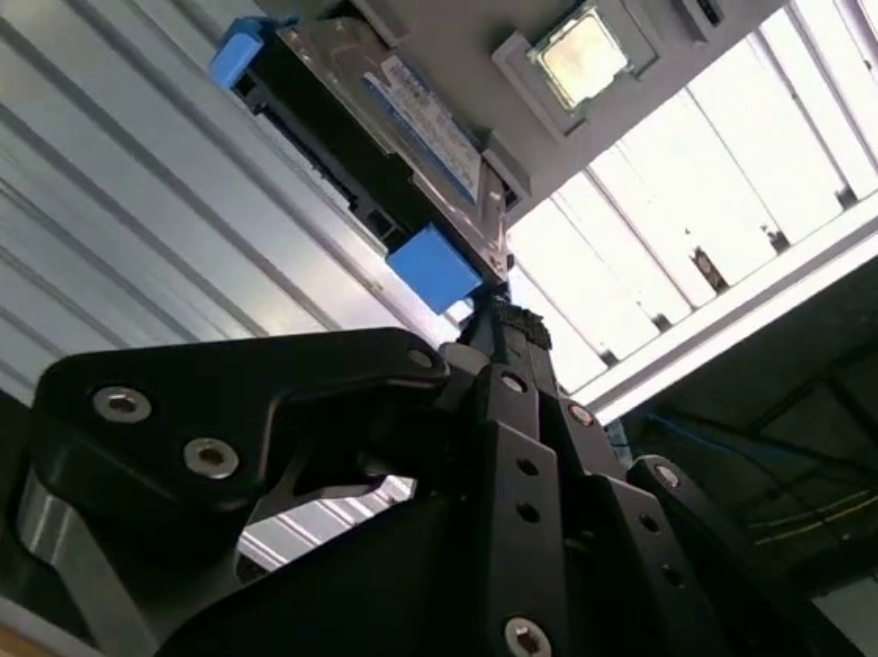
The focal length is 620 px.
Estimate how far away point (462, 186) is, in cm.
23.3
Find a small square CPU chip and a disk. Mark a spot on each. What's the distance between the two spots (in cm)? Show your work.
Small square CPU chip: at (581, 55), depth ≈ 29.1 cm
Disk: at (381, 111), depth ≈ 20.3 cm
Difference in the image plane ≈ 10.4 cm
Depth difference = 29.1 − 20.3 = 8.8 cm
Straight-line distance = √(difference in the image plane² + depth difference²) = √(10.4² + 8.8²) = 13.6 cm
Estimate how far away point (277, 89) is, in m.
0.18
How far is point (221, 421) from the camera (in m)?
0.08
